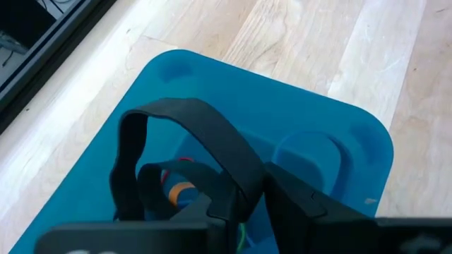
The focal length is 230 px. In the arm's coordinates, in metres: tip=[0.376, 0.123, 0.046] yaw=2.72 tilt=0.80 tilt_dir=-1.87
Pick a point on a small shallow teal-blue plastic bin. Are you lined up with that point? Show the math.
Small shallow teal-blue plastic bin: at (301, 135)
Going straight down, the gripper lands at: (249, 169)
Offset right in the picture ≈ 0.036 m
Offset up in the picture ≈ 0.035 m
Picture right, in the arm's axes = (cos(yaw), sin(yaw)) = (cos(2.72), sin(2.72)) = (-0.912, 0.409)
Picture up, in the arm's axes = (-sin(yaw), cos(yaw)) = (-0.409, -0.912)
Move = offset right * picture right + offset up * picture up = 0.036 * (-0.912, 0.409) + 0.035 * (-0.409, -0.912) = (-0.047, -0.017) m
Target = tip + move = (0.376, 0.123) + (-0.047, -0.017) = (0.329, 0.106) m
Distance to move = sqrt((-0.047)^2 + (-0.017)^2) = 0.050 m
Lined up (within 0.02 m)? 0.050 >= 0.02, so no
